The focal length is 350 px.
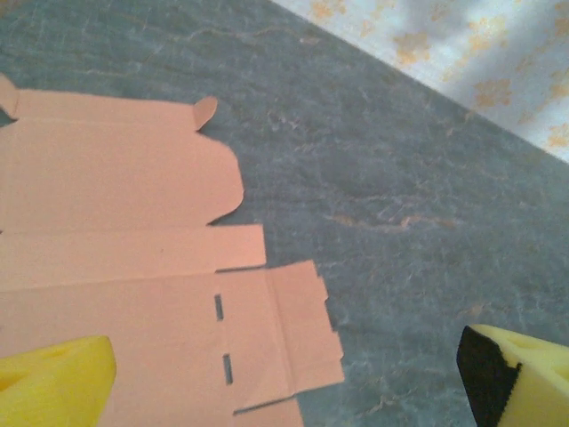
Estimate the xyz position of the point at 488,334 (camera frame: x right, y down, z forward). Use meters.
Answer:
(0.049, 0.028, 0.082)

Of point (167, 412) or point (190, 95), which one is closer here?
point (167, 412)

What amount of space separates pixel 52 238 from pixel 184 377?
0.139 meters

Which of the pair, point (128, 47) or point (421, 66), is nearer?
point (128, 47)

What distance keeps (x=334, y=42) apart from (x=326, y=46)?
24 millimetres

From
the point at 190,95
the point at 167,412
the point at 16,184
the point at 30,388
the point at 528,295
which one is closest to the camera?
the point at 30,388

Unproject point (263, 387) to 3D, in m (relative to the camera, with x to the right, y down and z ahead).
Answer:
(-0.012, 0.126, 0.253)

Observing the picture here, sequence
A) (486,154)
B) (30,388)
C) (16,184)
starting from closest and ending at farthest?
(30,388) → (16,184) → (486,154)

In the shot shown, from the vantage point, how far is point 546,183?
52.5 centimetres

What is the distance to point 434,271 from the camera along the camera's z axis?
1.194 feet

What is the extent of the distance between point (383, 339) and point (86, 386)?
0.897ft

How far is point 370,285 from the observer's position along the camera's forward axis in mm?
328

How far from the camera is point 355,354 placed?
29.1cm

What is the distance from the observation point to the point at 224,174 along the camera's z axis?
0.330 m

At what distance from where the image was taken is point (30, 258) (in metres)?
0.243

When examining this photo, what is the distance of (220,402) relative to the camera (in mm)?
238

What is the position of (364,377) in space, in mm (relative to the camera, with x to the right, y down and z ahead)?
(69, 133, 284)

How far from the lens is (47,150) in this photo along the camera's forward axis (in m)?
0.283

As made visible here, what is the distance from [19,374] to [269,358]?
0.707 ft

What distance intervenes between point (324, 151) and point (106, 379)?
1.110 ft

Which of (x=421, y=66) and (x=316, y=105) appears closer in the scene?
(x=316, y=105)

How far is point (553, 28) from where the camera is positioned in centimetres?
44.0

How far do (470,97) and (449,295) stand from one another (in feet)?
1.129
